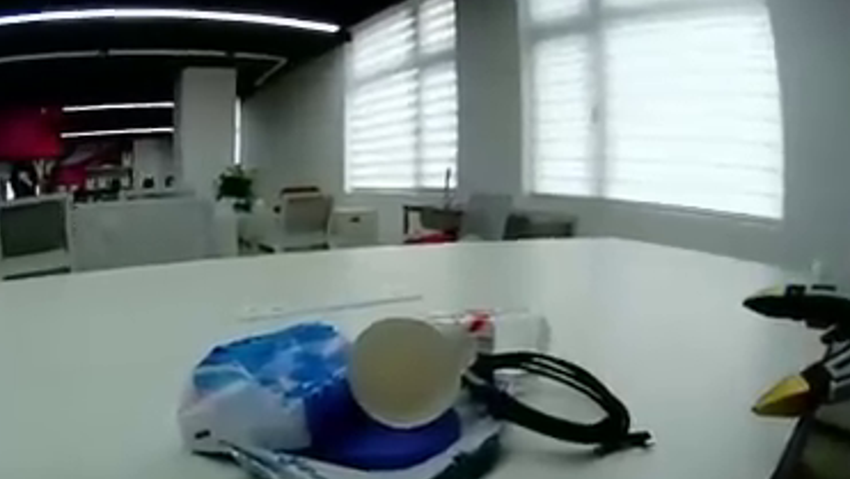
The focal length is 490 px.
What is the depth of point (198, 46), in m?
4.89
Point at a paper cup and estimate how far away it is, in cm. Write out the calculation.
Pixel: (408, 363)
Edge pixels: (351, 360), (460, 387)
Size in the image = √((460 - 351)² + (387 - 360)²) = 112 px
True size ≈ 7.2 cm
Distance from the camera = focal length × true size / size in the image = 490 × 7.2 / 112 = 31.5 cm
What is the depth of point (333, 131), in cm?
503.1
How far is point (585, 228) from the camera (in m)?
2.59
